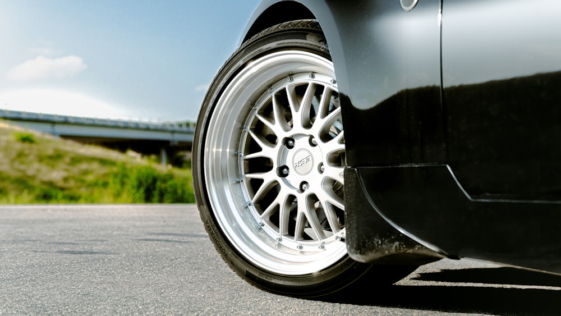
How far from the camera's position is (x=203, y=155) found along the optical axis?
252cm

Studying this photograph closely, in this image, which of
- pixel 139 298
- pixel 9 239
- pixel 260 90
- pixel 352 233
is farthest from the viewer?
pixel 9 239

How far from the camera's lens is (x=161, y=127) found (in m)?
56.7

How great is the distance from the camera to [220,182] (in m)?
2.51

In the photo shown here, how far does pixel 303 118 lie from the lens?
2268mm

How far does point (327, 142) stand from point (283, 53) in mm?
444

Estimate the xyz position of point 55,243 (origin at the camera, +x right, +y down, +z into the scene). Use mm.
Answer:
(-1794, 681, 3982)

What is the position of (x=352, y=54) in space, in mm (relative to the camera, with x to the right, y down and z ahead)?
(259, -370, 1789)

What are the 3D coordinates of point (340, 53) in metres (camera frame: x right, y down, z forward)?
(0.22, -0.39, 1.83)

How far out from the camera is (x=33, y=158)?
1485 inches

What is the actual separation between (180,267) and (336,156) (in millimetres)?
1230

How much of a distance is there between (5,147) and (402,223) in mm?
42691

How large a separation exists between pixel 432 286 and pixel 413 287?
122 millimetres

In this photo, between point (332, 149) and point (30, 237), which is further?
point (30, 237)

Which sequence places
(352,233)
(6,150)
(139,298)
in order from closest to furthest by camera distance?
1. (352,233)
2. (139,298)
3. (6,150)

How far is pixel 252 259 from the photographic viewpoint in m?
2.26

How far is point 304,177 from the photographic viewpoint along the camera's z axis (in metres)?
2.24

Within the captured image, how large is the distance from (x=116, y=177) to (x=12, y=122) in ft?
114

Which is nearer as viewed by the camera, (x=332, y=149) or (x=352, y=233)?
(x=352, y=233)

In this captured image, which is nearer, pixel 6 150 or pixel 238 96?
pixel 238 96

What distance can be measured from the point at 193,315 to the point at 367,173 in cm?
83

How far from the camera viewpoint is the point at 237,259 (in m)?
2.31

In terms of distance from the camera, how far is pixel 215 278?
8.34ft
